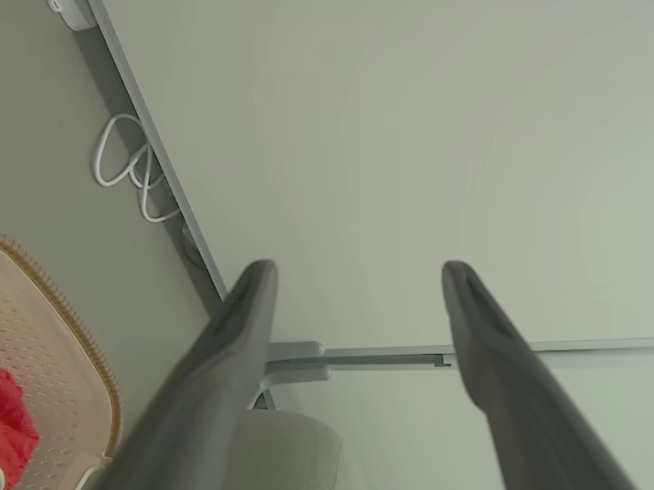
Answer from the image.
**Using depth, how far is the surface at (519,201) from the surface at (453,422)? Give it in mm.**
583 mm

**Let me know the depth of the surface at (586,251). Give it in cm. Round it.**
71 cm

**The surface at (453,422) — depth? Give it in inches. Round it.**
40 in

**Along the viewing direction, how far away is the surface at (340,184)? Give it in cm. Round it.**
73 cm

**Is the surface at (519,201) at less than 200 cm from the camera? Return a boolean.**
True

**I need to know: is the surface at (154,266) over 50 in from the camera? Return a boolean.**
False

